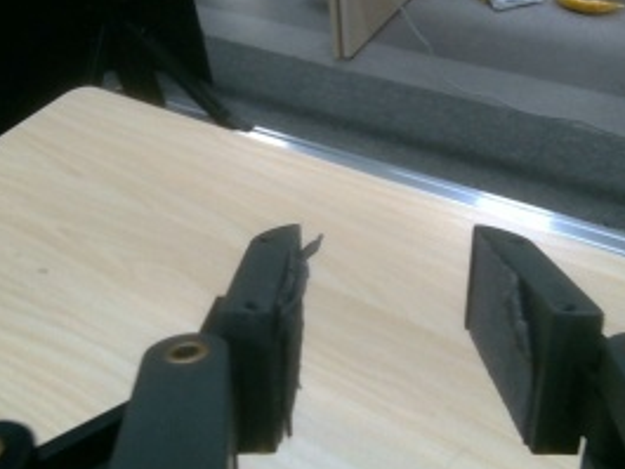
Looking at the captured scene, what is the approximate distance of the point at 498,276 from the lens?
0.09 metres

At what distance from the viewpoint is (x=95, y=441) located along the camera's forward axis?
6.3 centimetres

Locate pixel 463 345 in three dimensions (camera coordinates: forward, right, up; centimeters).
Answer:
(32.8, 9.8, -7.2)

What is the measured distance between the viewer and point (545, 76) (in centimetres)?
153.8

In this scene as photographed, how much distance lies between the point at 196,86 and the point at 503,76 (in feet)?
3.03

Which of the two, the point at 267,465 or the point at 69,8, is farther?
the point at 69,8

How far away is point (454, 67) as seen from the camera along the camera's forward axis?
5.257 feet

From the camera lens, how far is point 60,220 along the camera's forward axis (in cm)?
44.1

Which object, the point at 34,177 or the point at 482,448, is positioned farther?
the point at 34,177

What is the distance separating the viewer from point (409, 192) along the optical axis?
1.387 feet

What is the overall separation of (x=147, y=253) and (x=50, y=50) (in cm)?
107.6

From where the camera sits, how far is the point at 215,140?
0.49 meters

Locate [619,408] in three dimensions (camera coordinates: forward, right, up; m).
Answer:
(0.061, 0.038, -0.021)

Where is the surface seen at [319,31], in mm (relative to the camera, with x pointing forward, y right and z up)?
(1777, 26, 706)

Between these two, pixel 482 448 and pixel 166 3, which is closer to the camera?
pixel 482 448

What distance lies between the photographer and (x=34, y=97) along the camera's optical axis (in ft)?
4.11

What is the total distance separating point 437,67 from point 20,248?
1.45 m

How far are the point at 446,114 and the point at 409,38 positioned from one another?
416 mm

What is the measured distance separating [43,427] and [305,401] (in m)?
0.16

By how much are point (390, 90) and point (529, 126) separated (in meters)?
0.42

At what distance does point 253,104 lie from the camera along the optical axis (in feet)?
5.23

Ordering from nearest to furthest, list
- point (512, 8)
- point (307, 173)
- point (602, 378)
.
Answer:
point (602, 378)
point (307, 173)
point (512, 8)

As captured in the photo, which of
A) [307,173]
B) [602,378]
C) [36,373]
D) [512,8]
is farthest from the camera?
[512,8]
